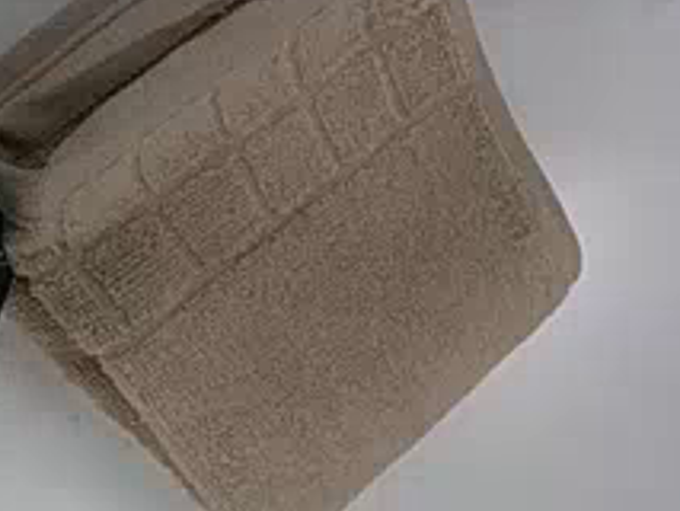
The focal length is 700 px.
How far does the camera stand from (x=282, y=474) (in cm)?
23.7

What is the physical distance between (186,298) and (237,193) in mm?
36

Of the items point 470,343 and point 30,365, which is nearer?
point 30,365

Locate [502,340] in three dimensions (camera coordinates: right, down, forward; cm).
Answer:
(6.0, 3.2, 27.5)

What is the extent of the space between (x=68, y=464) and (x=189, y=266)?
0.096m

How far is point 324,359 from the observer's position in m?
0.238

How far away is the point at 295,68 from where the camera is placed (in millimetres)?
211

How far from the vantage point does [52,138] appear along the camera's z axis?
191mm

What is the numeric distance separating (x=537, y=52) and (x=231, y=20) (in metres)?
0.162

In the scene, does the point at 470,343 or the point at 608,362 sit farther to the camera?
the point at 608,362

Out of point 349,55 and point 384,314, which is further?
point 384,314

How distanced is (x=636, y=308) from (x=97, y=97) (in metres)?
0.298

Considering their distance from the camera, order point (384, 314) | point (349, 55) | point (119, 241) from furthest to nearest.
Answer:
point (384, 314) > point (349, 55) > point (119, 241)

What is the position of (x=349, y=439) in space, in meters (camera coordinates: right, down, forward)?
(0.002, 0.065, 0.248)

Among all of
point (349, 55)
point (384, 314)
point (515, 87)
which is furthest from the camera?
point (515, 87)

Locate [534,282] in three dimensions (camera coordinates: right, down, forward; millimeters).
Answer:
(73, 10, 278)

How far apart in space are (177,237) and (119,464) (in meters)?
0.102

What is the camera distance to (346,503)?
0.830 ft

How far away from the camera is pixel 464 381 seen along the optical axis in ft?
0.882

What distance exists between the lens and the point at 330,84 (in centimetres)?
22.0

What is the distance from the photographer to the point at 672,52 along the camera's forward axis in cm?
35.1

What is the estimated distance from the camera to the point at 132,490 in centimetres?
25.6

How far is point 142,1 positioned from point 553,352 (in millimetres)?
257
